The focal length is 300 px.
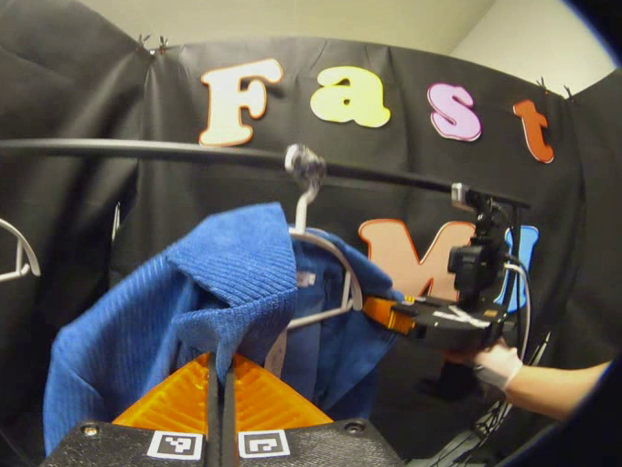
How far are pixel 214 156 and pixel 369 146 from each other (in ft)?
1.956

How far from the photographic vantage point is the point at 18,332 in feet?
1.273

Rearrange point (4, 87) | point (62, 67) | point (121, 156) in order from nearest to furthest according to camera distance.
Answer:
1. point (121, 156)
2. point (4, 87)
3. point (62, 67)

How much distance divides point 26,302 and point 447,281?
1017 mm

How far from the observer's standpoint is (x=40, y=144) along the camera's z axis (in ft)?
0.539

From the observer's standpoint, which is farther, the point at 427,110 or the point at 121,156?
the point at 427,110

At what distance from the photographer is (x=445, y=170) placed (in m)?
0.737

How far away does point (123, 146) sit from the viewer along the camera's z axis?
0.201 metres

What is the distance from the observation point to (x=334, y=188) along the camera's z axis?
0.727 meters

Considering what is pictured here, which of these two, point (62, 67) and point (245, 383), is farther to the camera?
point (62, 67)

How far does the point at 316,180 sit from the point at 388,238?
0.444 metres

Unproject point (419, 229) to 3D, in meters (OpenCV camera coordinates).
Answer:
(0.273, -0.008, 0.697)

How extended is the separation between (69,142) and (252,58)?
83.6 centimetres

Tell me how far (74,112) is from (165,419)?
2.687 ft

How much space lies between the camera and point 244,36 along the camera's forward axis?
851 mm

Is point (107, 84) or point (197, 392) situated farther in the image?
point (107, 84)

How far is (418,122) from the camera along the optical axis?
750 mm

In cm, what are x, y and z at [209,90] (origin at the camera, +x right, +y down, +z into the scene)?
(-29.3, -51.7, 77.9)

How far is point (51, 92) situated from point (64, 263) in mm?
515

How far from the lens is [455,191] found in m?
0.330

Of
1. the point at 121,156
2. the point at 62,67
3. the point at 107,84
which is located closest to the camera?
the point at 121,156

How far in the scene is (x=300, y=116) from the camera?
0.760m

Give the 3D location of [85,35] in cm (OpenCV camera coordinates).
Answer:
(-56.7, -64.4, 44.7)
